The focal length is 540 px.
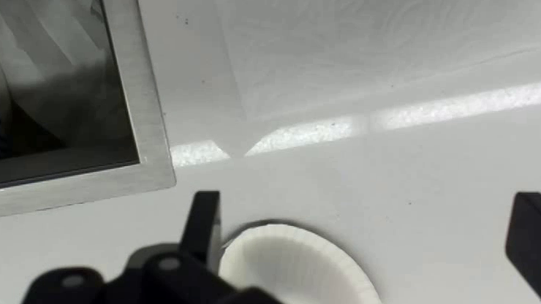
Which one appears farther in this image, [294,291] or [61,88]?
[61,88]

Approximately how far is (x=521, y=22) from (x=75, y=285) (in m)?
0.267

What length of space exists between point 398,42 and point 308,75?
50 millimetres

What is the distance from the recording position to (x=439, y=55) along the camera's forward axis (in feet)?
0.951

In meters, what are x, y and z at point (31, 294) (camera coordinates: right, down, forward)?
(-0.046, 0.027, 0.103)

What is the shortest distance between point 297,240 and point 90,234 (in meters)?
0.120

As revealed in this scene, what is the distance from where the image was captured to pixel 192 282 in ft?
0.354

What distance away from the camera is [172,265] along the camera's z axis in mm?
113

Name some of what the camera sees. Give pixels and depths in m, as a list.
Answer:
- disposer [129, 36]: 0.281 m

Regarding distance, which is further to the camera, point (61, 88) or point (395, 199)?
point (61, 88)

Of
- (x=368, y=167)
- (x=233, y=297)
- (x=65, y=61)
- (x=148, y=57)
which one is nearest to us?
(x=233, y=297)

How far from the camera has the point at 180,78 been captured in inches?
11.34

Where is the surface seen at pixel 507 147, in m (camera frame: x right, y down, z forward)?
(0.133, -0.003, 0.305)

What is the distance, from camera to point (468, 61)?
0.955 ft

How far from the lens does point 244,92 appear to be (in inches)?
11.46

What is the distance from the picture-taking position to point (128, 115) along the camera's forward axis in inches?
11.44

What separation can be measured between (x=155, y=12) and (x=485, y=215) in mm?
218

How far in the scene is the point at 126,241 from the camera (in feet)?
1.019
